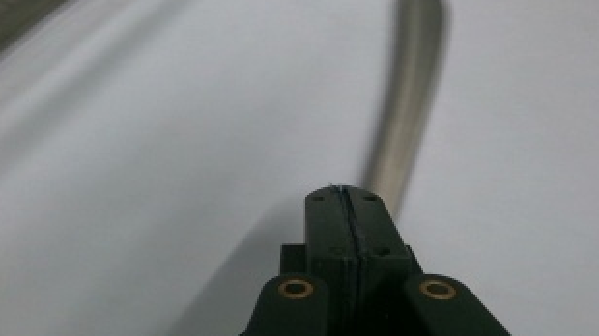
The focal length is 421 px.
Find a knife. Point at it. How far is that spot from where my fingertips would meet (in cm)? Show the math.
Where the fingertips would meet: at (339, 222), depth ≈ 11.4 cm
Knife: at (403, 109), depth ≈ 13.9 cm
Ahead = object depth - fingertip depth = 13.9 - 11.4 = 2.5 cm
Right of the fingertips ≈ 2.3 cm
Down from the fingertips ≈ -3.6 cm
Total distance = √(ahead² + right² + down²) = √(2.5² + 2.3² + (-3.6)²) = 4.9 cm
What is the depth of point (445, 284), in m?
0.070
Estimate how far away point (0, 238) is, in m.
0.114
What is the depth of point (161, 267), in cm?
11.4
